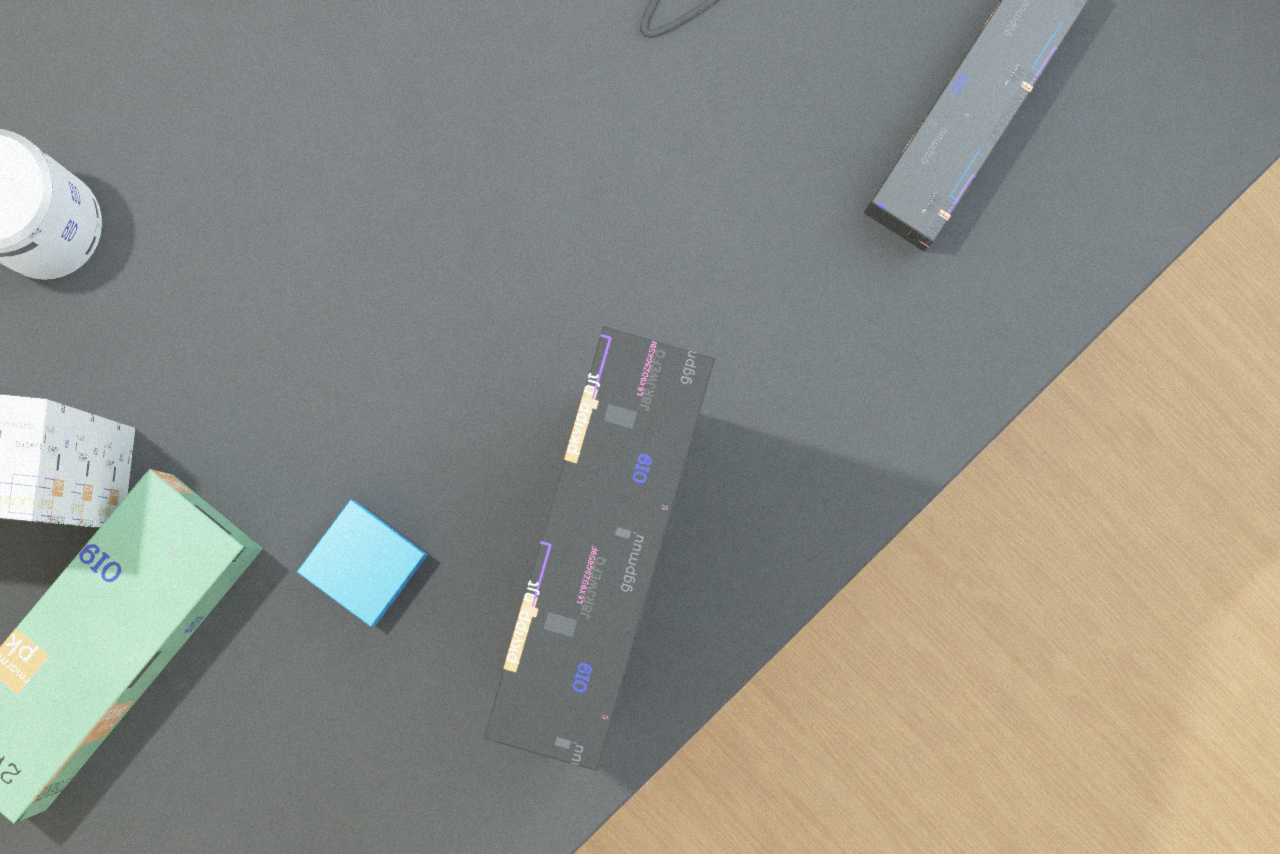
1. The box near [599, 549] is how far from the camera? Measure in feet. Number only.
3.1
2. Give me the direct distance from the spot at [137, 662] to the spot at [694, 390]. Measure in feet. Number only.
1.3
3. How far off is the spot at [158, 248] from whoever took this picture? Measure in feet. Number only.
4.1
